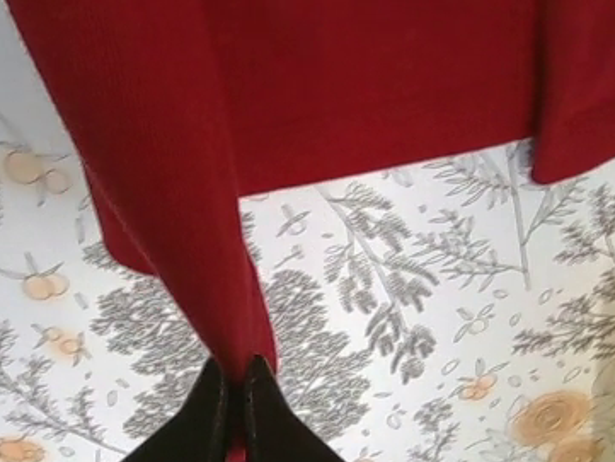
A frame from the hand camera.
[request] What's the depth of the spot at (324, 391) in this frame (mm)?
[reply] 288 mm
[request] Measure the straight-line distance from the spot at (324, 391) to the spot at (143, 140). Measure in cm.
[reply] 18.0 cm
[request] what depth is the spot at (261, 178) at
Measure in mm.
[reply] 219 mm
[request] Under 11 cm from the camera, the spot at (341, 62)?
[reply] no
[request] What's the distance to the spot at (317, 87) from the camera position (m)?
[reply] 0.203 m
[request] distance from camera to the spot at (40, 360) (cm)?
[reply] 24.6 cm
